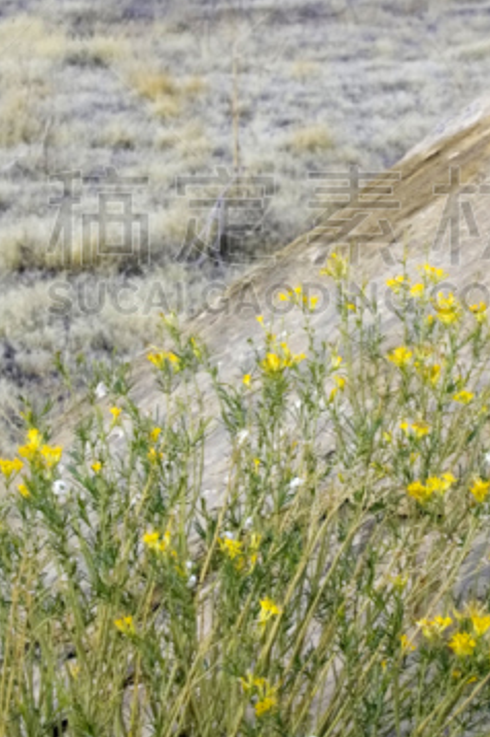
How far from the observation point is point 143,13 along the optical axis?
11710 mm

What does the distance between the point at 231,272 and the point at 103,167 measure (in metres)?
1.87

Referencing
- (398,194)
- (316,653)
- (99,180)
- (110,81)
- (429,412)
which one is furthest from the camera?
(110,81)

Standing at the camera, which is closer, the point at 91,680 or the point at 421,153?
the point at 91,680

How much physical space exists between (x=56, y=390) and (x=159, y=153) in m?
3.26

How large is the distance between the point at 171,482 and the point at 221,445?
1232 mm

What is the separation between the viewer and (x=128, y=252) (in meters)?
6.69

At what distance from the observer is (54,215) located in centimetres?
718

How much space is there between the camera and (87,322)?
590 cm

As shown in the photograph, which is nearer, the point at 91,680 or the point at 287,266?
the point at 91,680

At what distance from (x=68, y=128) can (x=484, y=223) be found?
5282mm

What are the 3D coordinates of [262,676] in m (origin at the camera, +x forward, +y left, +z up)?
(1.86, -0.03, -0.45)

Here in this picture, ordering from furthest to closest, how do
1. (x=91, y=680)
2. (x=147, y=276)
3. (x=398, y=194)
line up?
(x=147, y=276) > (x=398, y=194) > (x=91, y=680)

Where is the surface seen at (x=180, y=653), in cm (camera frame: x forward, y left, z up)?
(177, 9, -39)

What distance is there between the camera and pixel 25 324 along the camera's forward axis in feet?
19.4

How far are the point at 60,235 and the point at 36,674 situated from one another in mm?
4363

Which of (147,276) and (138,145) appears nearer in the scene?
(147,276)

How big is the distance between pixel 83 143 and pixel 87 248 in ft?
6.20

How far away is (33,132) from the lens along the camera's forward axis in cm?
848

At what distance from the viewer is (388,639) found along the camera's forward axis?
1800 millimetres

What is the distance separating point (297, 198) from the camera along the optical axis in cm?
737

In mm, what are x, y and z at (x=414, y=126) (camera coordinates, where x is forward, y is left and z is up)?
(8670, -1219, 1735)

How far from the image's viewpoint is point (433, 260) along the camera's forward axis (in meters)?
3.81
